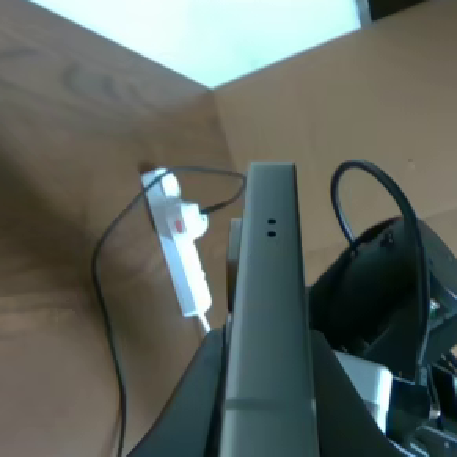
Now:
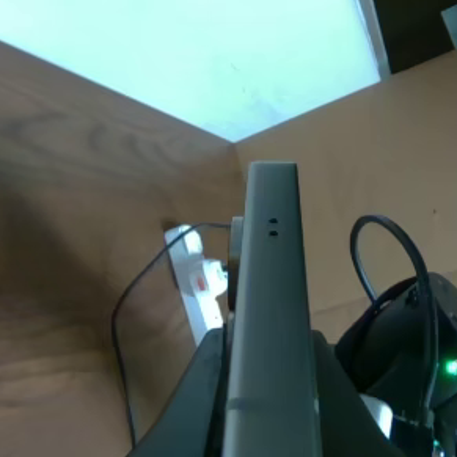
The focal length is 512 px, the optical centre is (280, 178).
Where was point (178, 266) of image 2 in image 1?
[155, 208]
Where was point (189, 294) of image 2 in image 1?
[166, 236]
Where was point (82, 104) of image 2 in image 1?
[54, 41]
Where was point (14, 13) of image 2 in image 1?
out of view
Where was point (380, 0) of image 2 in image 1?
out of view
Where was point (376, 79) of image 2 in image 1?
[356, 25]
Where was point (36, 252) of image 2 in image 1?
[11, 190]
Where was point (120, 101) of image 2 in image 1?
[93, 40]
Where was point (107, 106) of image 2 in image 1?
[80, 44]
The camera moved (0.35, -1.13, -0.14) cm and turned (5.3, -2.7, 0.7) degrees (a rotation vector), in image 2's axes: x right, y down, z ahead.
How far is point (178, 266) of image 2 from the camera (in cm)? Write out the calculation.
Match in image 1: (155, 208)
Lens distortion: small
With the camera's turn undone = (155, 208) rotated by (-5.3, 2.7, -0.7) degrees = (180, 257)
Shift in y = 257 - 266 = -9 px, too small to triangulate
Estimated depth ≈ 69.8 cm
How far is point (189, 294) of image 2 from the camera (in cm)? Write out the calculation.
Match in image 1: (166, 236)
Lens distortion: small
With the camera's turn undone = (166, 236) rotated by (-5.3, 2.7, -0.7) degrees = (191, 285)
Shift in y = 285 - 294 = -9 px, too small to triangulate
Estimated depth ≈ 69.1 cm
